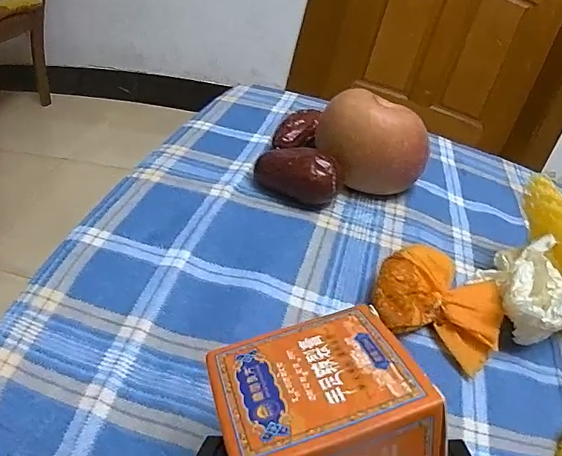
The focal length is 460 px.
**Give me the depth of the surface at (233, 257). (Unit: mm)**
226mm

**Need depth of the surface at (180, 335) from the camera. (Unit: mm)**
182mm

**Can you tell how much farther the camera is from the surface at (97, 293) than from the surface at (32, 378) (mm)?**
41mm

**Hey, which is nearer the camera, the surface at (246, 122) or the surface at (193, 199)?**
the surface at (193, 199)

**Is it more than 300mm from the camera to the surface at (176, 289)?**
no

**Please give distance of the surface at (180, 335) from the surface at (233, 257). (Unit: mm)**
56mm

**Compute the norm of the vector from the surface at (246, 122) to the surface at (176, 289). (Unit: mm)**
195mm

